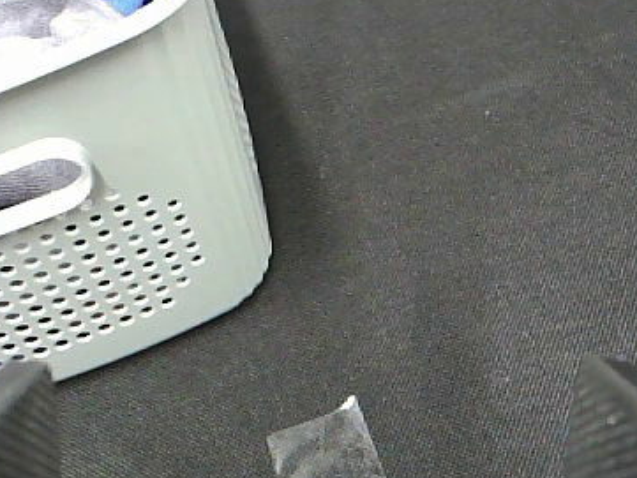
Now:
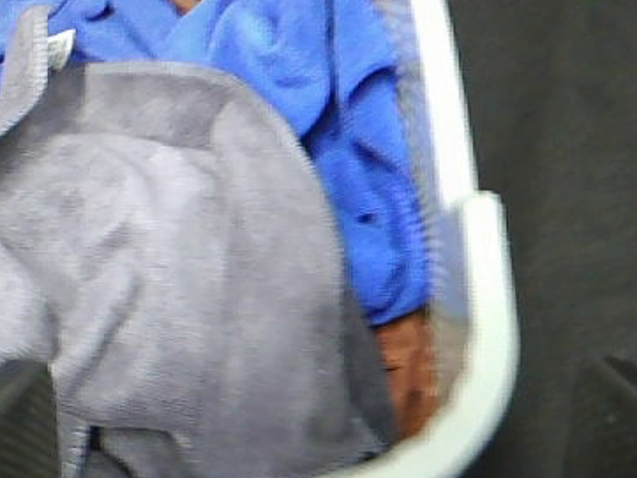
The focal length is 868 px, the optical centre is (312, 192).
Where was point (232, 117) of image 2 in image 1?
[66, 14]
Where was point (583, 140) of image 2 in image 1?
[366, 24]
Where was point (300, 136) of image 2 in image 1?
hidden
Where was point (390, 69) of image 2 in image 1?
out of view
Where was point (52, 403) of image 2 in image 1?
on the gripper
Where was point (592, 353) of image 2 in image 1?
[389, 151]
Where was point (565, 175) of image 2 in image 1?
[356, 48]
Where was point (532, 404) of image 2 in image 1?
[347, 194]
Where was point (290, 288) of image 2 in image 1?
hidden
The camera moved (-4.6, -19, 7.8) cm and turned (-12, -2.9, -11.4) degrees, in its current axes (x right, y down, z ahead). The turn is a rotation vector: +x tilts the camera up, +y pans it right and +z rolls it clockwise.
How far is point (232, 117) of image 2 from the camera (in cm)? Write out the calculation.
In image 1: (66, 14)
Lens distortion: small
Corrected for the turn = (66, 14) rotated by (12, 2.9, 11.4) degrees = (157, -227)
Disparity in y = -227 - 117 = -344 px
Pixels from centre = -227 - 192 = -419 px
Depth = (focal length × move down - pixels from centre × move ahead) / disparity = (868 × (-19) - (-419) × 7.8) / (-344) = (-16492 - (-3268.2)) / (-344) = -13223.8 / (-344) = 38.4 cm
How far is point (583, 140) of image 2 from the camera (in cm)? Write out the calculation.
In image 1: (366, 24)
Lens distortion: small
Corrected for the turn = (366, 24) rotated by (12, 2.9, 11.4) degrees = (468, -156)
Disparity in y = -156 - 140 = -296 px
Pixels from centre = -156 - 192 = -348 px
Depth = (focal length × move down - pixels from centre × move ahead) / disparity = (868 × (-19) - (-348) × 7.8) / (-296) = (-16492 - (-2714.4)) / (-296) = -13777.6 / (-296) = 46.5 cm
